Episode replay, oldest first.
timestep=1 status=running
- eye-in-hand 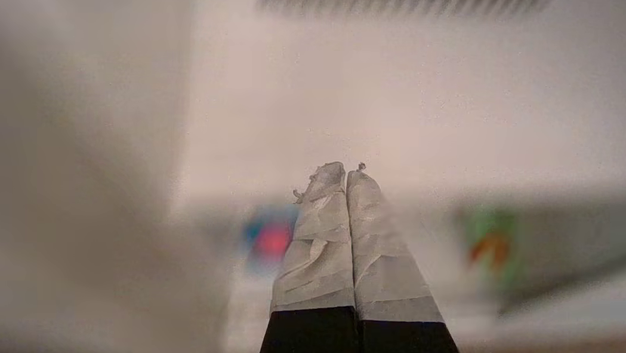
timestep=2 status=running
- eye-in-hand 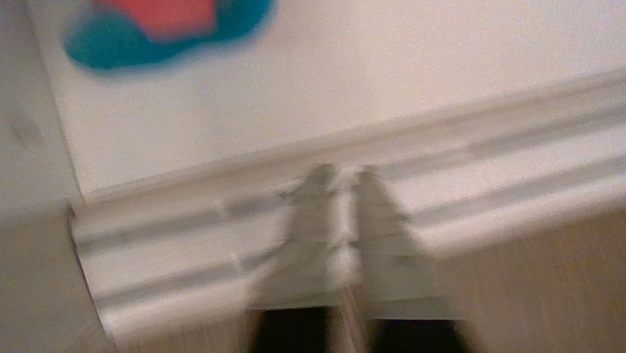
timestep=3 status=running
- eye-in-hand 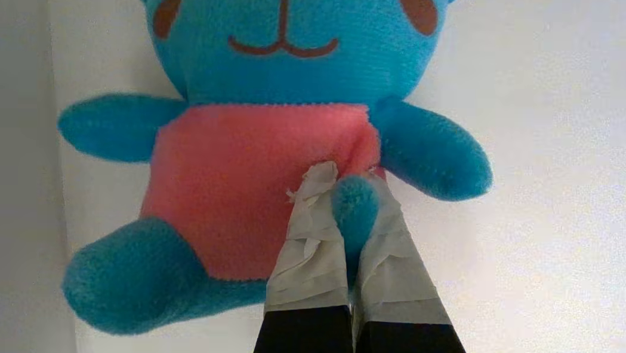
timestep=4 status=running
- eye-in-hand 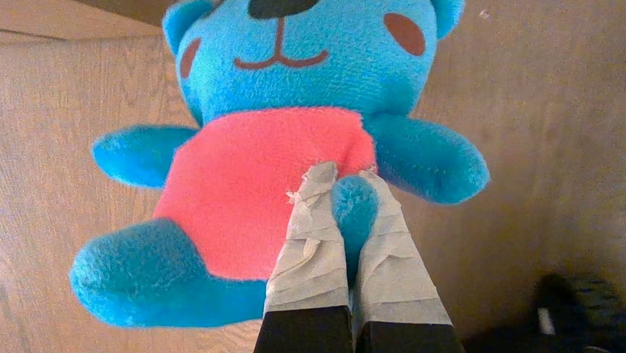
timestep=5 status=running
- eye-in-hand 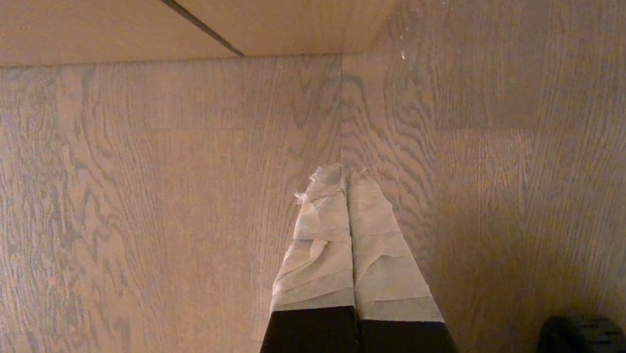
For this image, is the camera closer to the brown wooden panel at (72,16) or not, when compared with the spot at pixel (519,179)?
yes
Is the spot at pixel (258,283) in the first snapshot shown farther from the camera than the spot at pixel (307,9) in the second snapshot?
yes
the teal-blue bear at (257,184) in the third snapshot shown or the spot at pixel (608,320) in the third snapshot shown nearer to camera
teal-blue bear at (257,184) in the third snapshot shown
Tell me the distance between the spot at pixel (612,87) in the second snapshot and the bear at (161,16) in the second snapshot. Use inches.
13.6
